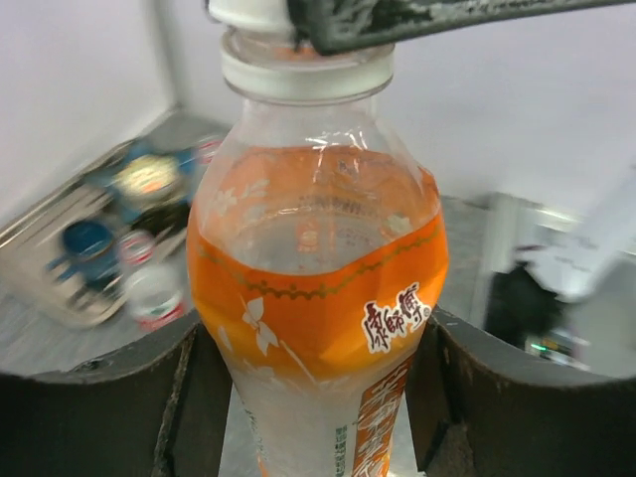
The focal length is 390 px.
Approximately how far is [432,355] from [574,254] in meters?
0.40

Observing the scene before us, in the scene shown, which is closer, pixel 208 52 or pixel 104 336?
pixel 104 336

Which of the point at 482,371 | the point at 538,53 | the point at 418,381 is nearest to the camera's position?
the point at 482,371

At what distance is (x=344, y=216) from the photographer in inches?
3.13

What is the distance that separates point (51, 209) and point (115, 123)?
21.7 cm

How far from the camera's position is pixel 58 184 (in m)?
0.69

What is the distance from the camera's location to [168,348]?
8.4 cm

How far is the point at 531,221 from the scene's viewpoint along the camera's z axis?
71.4 cm

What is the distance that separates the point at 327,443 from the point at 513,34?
642 millimetres

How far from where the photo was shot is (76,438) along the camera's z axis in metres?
0.05

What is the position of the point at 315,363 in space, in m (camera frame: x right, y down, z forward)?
(-0.002, 0.025, 0.080)

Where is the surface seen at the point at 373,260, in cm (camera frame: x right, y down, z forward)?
(1.0, 0.4, 8.1)

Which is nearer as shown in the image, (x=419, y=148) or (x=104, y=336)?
(x=104, y=336)

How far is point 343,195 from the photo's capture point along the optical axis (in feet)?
0.26

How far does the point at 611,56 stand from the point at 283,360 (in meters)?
0.68

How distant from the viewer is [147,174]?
663mm

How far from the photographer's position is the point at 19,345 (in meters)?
0.51
